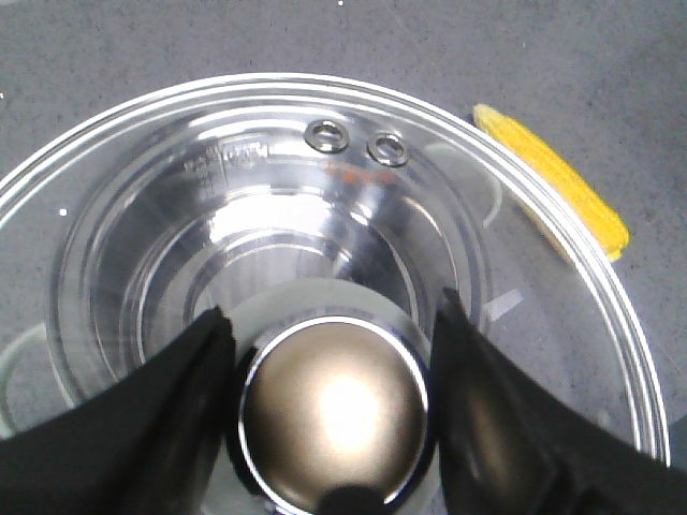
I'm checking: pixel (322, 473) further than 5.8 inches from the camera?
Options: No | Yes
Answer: No
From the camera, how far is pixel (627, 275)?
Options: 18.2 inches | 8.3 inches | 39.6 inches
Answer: 18.2 inches
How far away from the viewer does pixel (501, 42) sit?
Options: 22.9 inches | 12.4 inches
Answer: 22.9 inches
